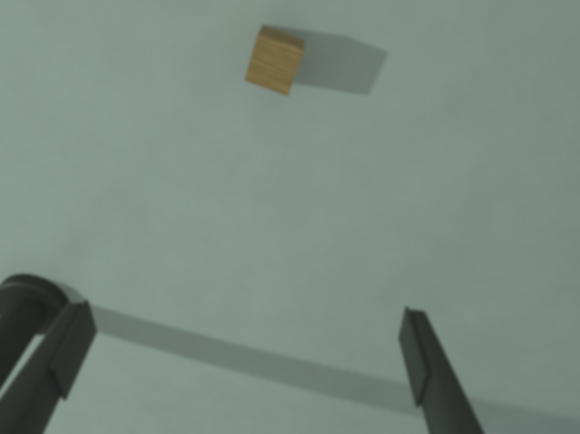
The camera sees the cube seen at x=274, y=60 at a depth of 38.7 cm.
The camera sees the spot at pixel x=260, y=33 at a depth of 38.0 cm.
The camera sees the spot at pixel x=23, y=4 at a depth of 41.1 cm.
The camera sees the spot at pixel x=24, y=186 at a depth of 50.6 cm.
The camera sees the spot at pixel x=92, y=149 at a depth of 47.9 cm.
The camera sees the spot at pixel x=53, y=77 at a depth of 44.2 cm.
